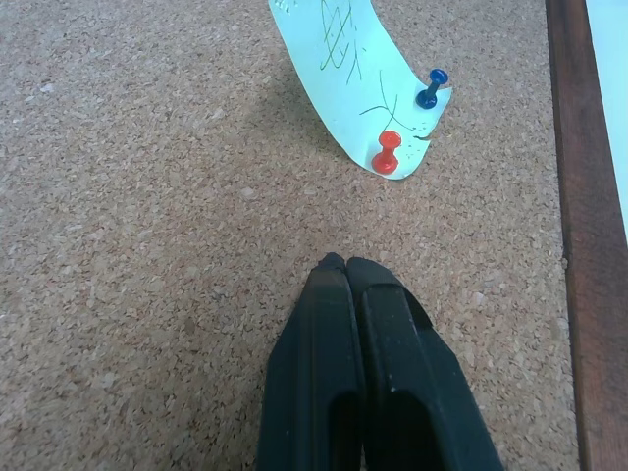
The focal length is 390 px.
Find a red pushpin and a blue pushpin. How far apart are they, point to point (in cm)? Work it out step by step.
Red pushpin: at (387, 153), depth: about 12.2 cm
Blue pushpin: at (430, 89), depth: about 13.8 cm
Gap in the image plane: about 3.2 cm
Depth gap = 13.8 - 12.2 = 1.6 cm
Total distance = sqrt(gap in the image plane^2 + depth gap^2) = sqrt(3.2^2 + 1.6^2) = 3.6 cm
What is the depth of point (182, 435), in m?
0.08
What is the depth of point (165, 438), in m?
0.08
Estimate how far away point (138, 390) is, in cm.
8.8
